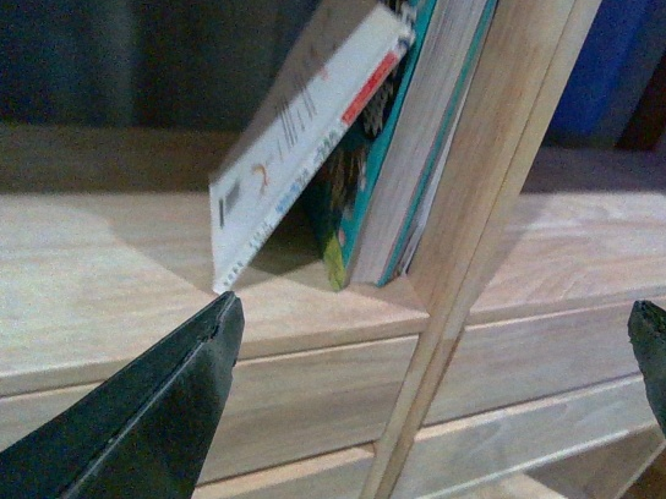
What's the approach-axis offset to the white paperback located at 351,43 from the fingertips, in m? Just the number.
0.228

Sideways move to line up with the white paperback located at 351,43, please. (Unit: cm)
3.2 left

